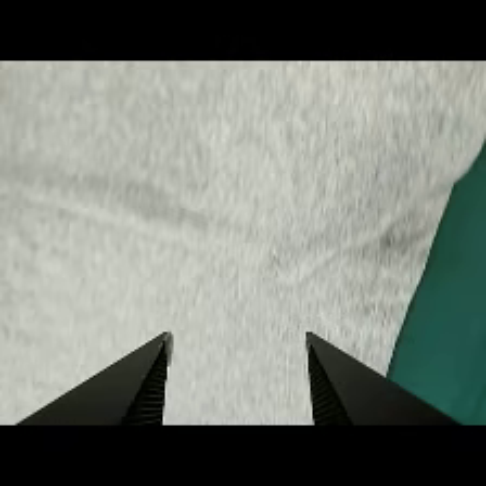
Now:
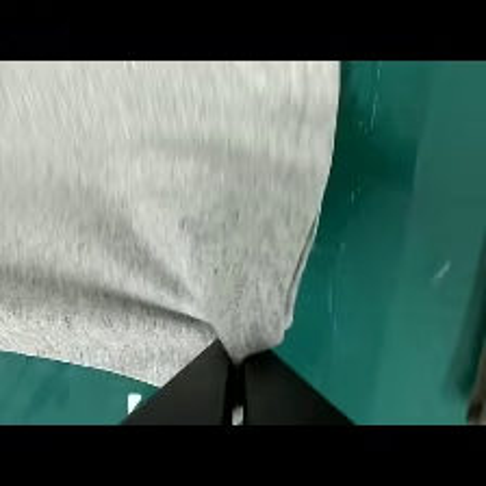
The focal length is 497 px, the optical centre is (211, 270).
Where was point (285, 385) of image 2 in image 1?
on the gripper
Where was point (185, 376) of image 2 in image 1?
on the gripper
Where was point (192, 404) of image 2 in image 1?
on the gripper
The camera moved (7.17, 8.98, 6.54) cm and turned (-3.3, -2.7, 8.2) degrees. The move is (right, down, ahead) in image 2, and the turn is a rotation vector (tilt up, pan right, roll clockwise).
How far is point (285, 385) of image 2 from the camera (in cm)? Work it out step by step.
Match in image 1: it moves with the camera, so can't triangulate
Estimated depth ≈ 12.2 cm
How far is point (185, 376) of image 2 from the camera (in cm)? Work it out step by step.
Match in image 1: it moves with the camera, so can't triangulate
Estimated depth ≈ 12.9 cm
